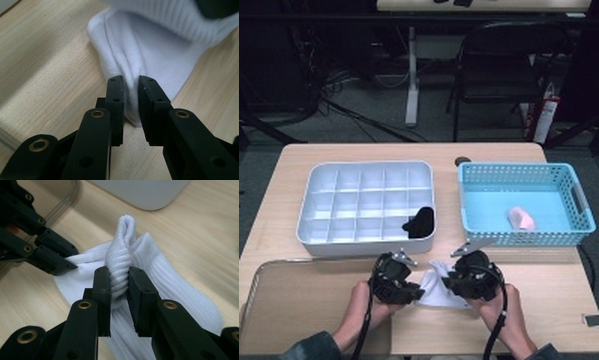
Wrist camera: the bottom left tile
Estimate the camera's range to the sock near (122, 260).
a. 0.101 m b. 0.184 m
a
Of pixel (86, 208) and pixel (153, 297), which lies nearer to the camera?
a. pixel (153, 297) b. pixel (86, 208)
a
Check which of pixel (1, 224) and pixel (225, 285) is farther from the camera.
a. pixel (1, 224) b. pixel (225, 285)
b
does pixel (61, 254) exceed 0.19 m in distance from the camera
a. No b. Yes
a
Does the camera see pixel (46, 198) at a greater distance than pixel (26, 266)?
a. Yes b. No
a
